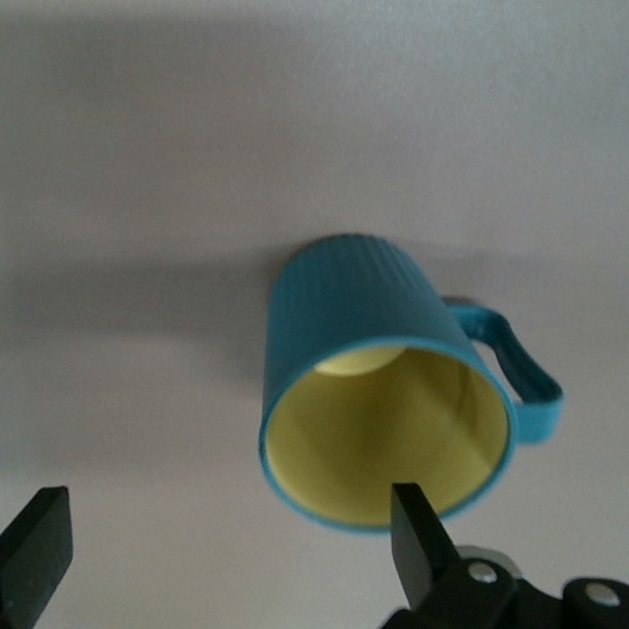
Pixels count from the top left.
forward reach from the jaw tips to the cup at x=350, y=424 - 7.4 centimetres
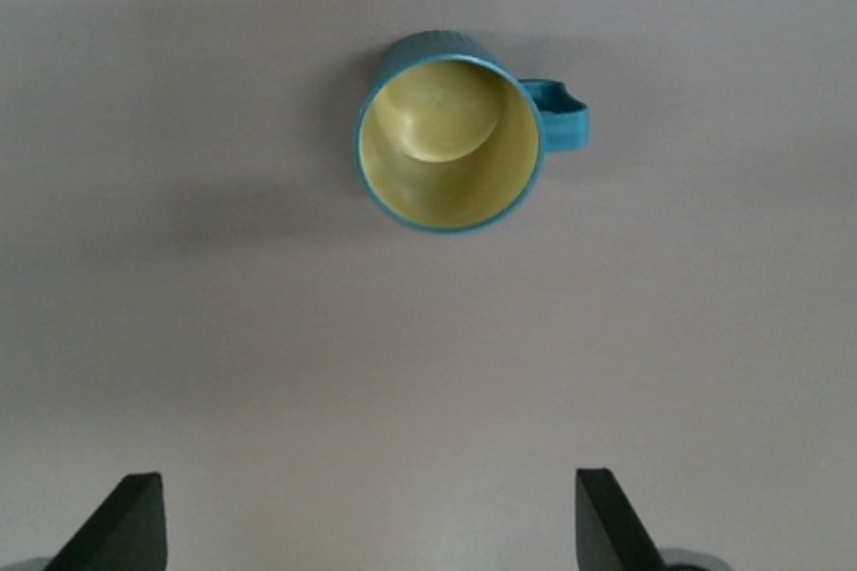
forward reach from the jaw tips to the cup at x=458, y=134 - 24.3 centimetres
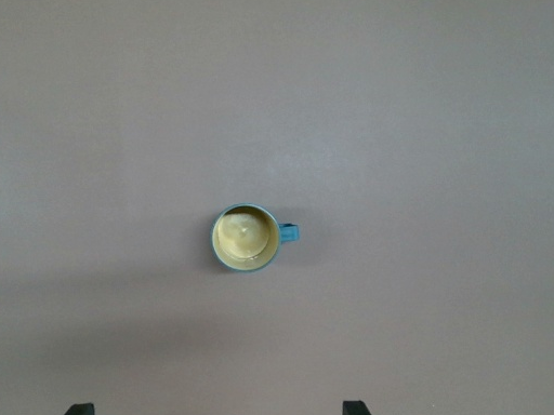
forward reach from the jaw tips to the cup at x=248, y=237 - 41.2 centimetres
